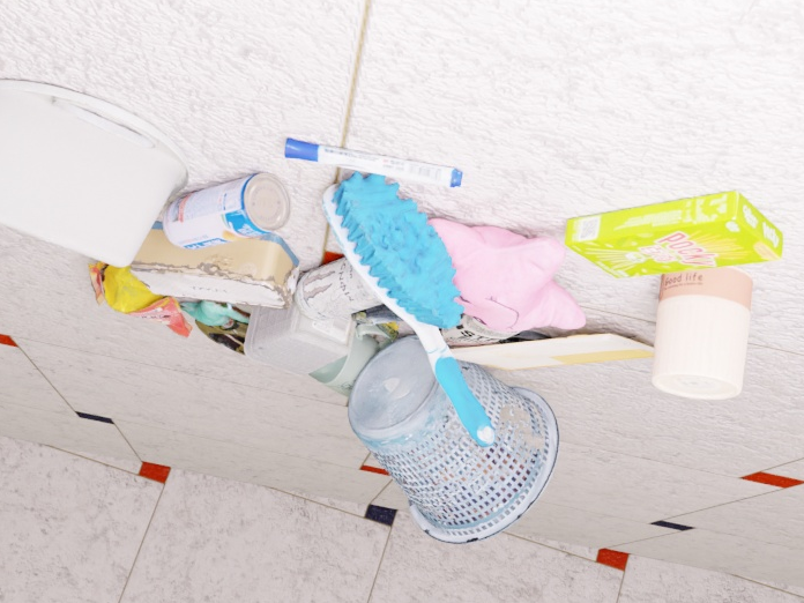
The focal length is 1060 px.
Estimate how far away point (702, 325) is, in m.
0.932
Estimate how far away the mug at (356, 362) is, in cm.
132.2
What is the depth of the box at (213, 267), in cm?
112.4
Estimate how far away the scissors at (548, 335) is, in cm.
123.3
